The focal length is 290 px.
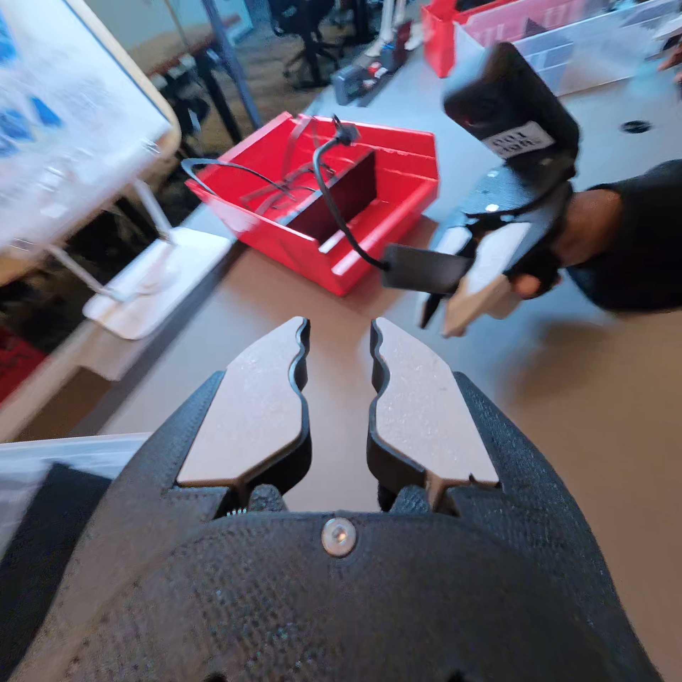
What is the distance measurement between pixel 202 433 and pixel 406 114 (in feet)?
2.575

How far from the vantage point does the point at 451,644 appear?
0.128 ft

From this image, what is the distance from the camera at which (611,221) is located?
0.242 metres

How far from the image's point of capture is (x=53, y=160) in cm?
32.2

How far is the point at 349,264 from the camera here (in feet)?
1.083

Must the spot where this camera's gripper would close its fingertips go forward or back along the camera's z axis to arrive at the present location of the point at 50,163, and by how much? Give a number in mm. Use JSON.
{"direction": "forward", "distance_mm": 176}

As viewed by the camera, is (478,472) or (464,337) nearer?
(478,472)

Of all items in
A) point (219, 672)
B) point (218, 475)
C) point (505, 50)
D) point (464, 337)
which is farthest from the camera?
point (464, 337)

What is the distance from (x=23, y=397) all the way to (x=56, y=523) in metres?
0.278

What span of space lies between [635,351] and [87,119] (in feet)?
2.091

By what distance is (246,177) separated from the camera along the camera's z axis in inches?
18.74

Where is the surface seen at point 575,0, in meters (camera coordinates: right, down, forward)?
(0.456, -0.662, 0.557)

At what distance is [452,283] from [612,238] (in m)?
0.167

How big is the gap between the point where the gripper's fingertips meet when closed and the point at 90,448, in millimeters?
237

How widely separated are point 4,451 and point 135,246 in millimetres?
2139

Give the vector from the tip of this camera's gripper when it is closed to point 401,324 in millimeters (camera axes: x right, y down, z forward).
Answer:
(71, -10, 191)

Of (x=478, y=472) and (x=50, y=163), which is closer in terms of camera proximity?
(x=478, y=472)

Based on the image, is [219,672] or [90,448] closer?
[219,672]

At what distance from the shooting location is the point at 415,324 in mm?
331

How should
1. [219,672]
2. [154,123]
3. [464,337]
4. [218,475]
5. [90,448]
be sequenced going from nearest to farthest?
[219,672] → [218,475] → [90,448] → [464,337] → [154,123]

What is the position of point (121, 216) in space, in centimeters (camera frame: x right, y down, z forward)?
(-150.9, -85.8, 196.6)

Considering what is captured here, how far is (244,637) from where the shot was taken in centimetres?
3.9

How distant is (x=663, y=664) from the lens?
17.0 cm

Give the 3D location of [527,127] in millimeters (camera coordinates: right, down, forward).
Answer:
(123, -141, 190)

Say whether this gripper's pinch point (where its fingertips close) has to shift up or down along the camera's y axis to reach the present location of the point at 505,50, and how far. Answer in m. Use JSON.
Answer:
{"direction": "up", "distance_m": 0.152}

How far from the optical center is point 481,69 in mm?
165

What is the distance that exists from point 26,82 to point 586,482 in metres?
0.656
